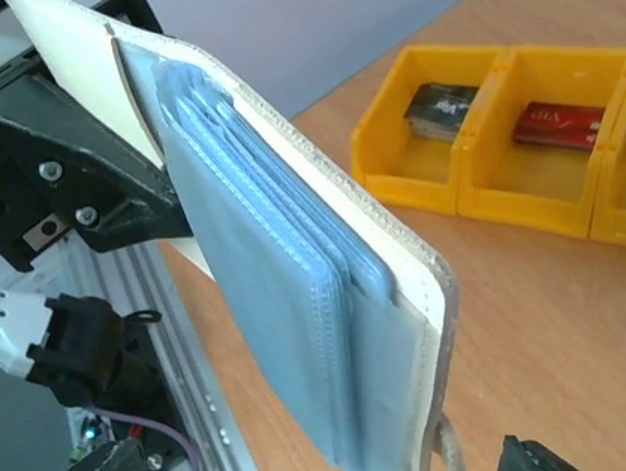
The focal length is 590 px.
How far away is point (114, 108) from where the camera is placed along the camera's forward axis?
0.16m

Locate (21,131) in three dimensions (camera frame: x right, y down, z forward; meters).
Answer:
(-0.088, -0.031, 0.180)

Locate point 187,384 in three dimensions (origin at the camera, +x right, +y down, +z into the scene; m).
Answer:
(-0.130, 0.156, 0.609)

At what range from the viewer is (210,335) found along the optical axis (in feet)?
2.09

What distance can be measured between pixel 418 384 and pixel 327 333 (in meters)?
0.02

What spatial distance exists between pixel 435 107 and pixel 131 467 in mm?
606

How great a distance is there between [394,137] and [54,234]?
0.47 m

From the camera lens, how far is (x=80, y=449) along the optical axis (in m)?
0.56

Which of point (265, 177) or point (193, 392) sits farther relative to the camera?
point (193, 392)

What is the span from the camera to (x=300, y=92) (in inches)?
33.60

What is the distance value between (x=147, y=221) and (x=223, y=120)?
0.09 metres

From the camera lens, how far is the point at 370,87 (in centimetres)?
76.9

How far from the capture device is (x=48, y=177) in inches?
7.77

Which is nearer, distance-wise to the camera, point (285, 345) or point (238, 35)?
point (285, 345)

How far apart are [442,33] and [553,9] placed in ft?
0.45

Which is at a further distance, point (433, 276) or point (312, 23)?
point (312, 23)

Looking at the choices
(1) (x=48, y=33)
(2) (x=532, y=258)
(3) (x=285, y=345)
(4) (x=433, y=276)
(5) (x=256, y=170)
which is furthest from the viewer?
(2) (x=532, y=258)

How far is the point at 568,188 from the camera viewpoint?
22.26 inches

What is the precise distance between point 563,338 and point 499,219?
0.12 metres

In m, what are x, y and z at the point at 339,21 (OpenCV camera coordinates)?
(0.036, -0.290, 0.815)

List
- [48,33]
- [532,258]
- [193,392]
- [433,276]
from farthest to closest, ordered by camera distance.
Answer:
[193,392] → [532,258] → [48,33] → [433,276]

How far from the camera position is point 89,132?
0.18m

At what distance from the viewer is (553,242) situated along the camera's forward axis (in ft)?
1.78
